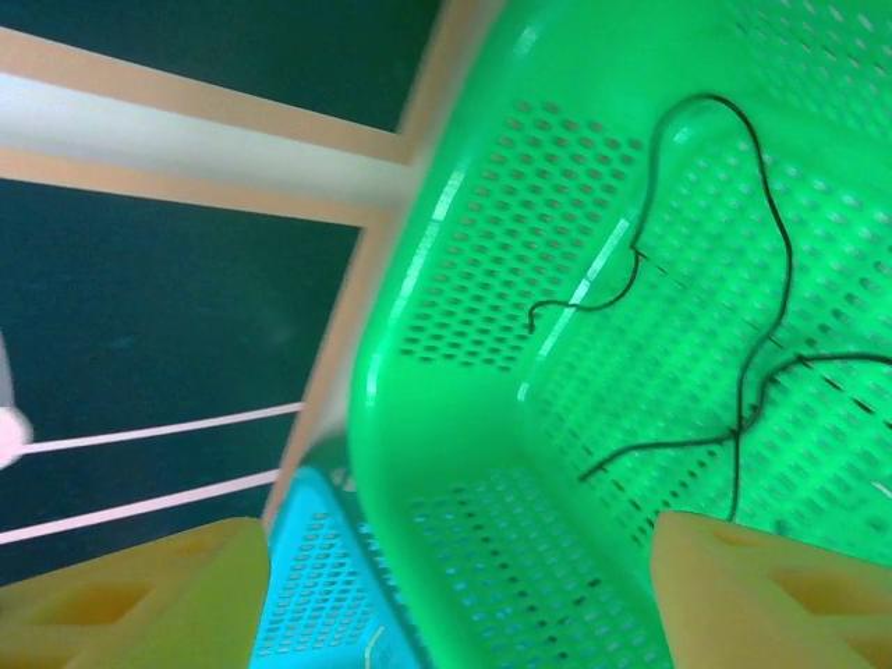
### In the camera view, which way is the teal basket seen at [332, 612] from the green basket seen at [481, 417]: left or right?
Left

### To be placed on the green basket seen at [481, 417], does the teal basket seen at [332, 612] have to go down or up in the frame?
Up

